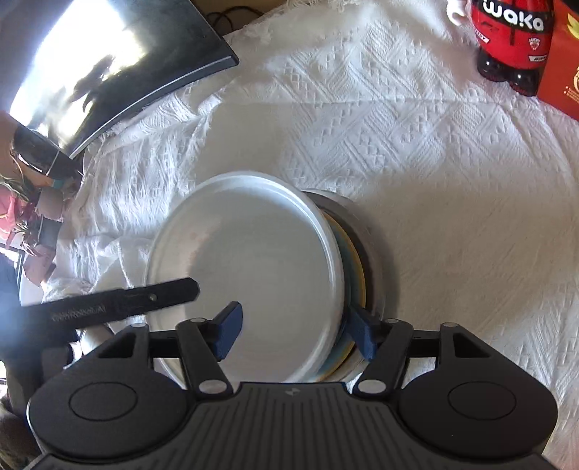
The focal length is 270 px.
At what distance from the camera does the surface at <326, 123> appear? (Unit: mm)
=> About 307 mm.
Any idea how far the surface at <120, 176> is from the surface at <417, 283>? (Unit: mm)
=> The distance is about 537 mm.
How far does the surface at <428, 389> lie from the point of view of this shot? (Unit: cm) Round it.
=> Estimated at 5 cm.
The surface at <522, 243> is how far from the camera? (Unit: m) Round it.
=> It's about 0.18 m away.
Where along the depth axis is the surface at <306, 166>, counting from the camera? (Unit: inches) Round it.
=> 12 in.
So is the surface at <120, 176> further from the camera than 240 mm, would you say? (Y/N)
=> Y
